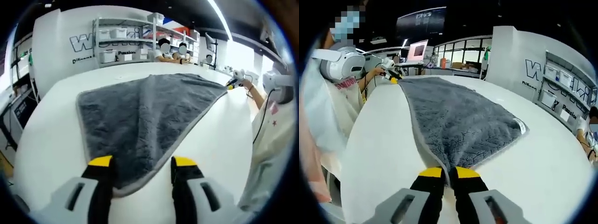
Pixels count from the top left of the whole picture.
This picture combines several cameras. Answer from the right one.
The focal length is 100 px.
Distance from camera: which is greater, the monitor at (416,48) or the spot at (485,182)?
The monitor at (416,48)
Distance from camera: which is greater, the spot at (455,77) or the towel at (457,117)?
The spot at (455,77)
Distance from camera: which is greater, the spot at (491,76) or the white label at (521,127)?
The spot at (491,76)
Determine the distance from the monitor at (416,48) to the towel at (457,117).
Roughly 99.5 cm
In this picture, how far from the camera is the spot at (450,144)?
Roughly 14.5 cm
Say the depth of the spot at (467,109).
Roughly 25.9 cm
